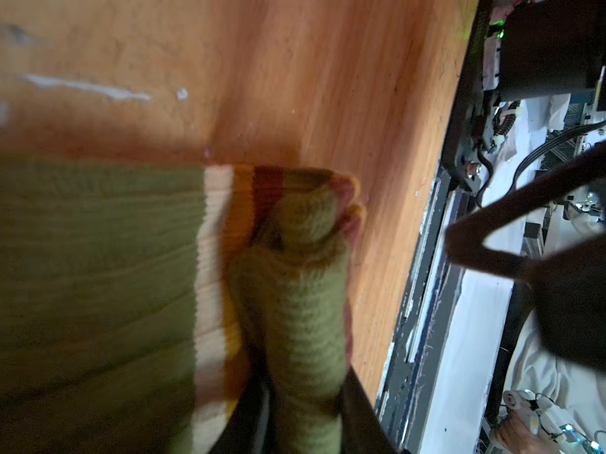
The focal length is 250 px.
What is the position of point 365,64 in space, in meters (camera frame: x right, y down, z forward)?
(0.028, -0.067, 0.111)

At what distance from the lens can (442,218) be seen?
0.21 meters

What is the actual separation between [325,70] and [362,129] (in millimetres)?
31

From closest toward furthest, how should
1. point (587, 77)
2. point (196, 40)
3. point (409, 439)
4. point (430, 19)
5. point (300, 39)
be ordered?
1. point (196, 40)
2. point (300, 39)
3. point (430, 19)
4. point (587, 77)
5. point (409, 439)

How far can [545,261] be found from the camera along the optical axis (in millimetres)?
92

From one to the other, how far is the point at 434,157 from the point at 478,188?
0.09m

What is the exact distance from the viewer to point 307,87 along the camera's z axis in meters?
0.09

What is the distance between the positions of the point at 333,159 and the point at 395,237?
0.07 metres

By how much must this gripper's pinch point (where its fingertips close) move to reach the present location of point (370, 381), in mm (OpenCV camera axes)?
(44, 42, 68)

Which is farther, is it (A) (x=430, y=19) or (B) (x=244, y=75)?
(A) (x=430, y=19)

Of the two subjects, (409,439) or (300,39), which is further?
(409,439)

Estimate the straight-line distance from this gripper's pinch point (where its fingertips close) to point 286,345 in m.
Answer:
0.03

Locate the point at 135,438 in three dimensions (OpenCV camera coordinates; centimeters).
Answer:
(-4.5, 5.3, 7.0)

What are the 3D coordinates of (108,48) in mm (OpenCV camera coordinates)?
(-42, -36, 54)

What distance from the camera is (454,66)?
0.567 ft

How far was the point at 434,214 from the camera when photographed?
199 mm

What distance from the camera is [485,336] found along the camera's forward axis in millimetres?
408

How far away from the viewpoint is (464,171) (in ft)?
0.67

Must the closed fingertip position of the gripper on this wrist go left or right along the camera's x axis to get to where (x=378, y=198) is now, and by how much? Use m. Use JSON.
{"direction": "right", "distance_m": 0.041}

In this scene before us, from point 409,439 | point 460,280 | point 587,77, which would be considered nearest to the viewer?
point 587,77

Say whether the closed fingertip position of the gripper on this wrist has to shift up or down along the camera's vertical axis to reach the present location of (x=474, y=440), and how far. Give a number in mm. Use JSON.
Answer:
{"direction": "down", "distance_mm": 328}

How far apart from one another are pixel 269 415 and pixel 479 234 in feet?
0.33

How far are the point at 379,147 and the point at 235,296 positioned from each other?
0.313 ft

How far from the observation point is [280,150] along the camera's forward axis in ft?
0.29

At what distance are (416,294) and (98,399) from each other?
7.64 inches

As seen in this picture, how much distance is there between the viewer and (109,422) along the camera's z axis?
0.06m

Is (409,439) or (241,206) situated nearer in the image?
(241,206)
